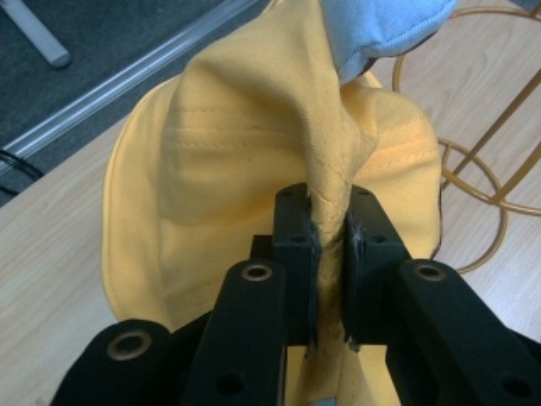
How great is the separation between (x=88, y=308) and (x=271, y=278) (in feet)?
1.14

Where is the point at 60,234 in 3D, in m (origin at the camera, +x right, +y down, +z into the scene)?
(-0.219, 0.033, 0.389)

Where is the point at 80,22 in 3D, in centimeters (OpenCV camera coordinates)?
(-68.0, -64.5, 132.8)

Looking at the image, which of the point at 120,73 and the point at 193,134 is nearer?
the point at 193,134

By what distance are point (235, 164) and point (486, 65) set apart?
0.46m

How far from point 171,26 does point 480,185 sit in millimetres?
1242

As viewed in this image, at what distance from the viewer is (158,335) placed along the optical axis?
6.1 centimetres

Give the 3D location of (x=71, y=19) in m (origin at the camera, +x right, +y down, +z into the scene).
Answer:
(-0.713, -0.660, 1.334)

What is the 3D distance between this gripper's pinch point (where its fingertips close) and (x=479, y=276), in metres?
0.31

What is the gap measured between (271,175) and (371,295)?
0.07 metres

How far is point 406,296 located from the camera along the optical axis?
0.07 m

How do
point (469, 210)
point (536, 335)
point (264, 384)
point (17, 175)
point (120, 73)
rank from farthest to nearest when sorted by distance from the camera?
point (120, 73)
point (17, 175)
point (469, 210)
point (536, 335)
point (264, 384)

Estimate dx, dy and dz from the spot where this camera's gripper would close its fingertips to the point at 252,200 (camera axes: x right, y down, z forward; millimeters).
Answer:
(-22, -7, 33)

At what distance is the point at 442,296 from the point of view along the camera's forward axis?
2.51 inches

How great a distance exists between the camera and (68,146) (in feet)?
3.75

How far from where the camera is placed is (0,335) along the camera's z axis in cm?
35.3

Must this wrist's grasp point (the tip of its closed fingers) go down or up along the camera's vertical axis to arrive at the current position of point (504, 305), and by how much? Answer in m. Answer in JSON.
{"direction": "down", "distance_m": 0.092}

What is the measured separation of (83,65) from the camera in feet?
4.12

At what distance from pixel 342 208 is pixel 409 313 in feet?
0.11

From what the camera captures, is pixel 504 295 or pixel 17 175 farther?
pixel 17 175

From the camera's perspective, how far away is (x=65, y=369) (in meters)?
0.34

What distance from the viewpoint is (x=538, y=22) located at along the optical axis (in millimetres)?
475

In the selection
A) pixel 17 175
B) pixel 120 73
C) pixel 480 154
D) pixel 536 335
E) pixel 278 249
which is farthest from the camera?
pixel 120 73

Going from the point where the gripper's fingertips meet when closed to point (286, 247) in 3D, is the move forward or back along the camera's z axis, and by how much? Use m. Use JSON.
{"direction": "back", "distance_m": 0.033}

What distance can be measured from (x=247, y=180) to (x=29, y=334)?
332 mm

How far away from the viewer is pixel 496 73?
44.6 centimetres

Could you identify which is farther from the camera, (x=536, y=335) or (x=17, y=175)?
(x=17, y=175)
